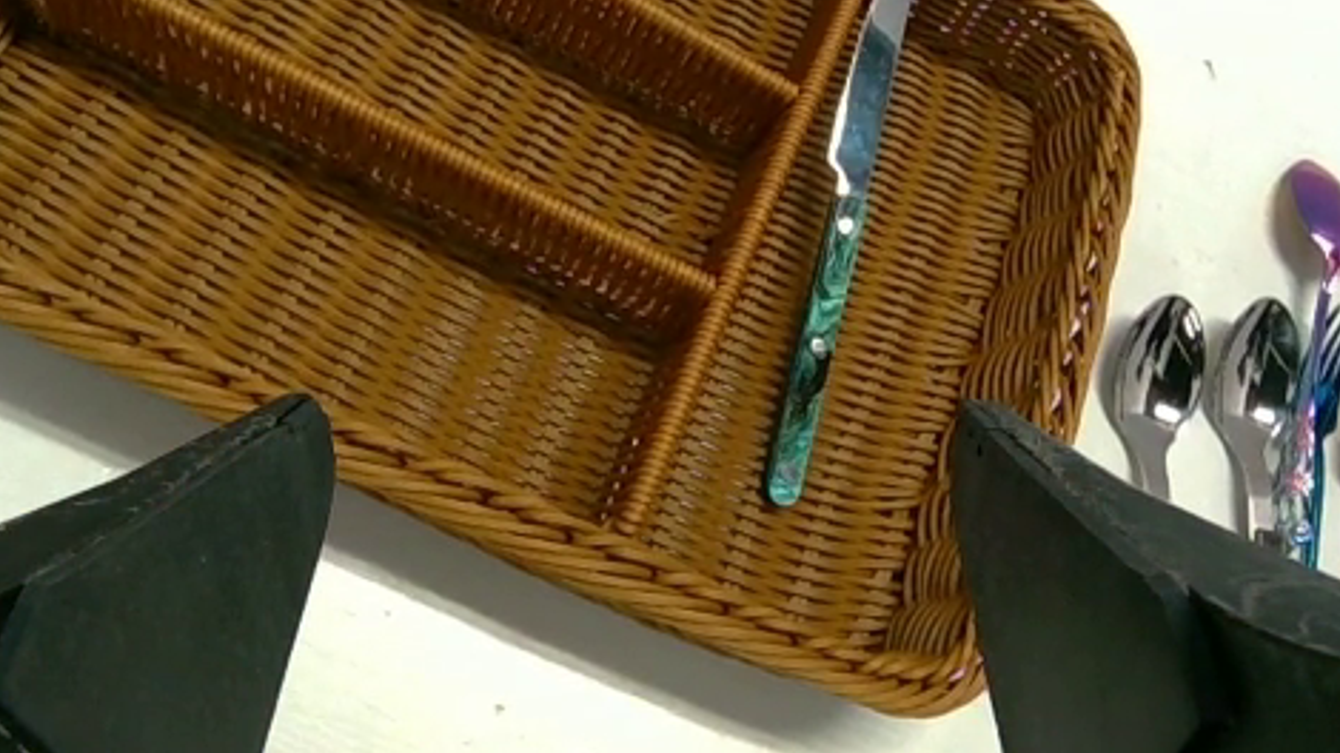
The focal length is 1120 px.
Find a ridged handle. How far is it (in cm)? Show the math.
Pixel: (802, 400)
Opposite edges: (779, 504), (851, 195)
Span in the image = sqrt((851 - 779)^2 + (504 - 195)^2) = 317 px
Real span ≈ 11.6 cm
Depth = focal length * real span / span in the image = 1120 * 11.6 / 317 = 41.0 cm
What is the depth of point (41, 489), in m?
0.344
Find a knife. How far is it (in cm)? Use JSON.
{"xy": [879, 41], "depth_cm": 42.8}
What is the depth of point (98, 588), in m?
0.091
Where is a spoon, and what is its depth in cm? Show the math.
Pixel: (1164, 349)
Opposite edges: (1117, 388), (1198, 402)
Span in the image = sqrt((1198 - 1117)^2 + (402 - 388)^2) = 82 px
Real span ≈ 3.4 cm
Depth = focal length * real span / span in the image = 1120 * 3.4 / 82 = 46.4 cm
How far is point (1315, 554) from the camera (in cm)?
46.3
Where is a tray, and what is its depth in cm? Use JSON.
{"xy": [372, 49], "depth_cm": 41.6}
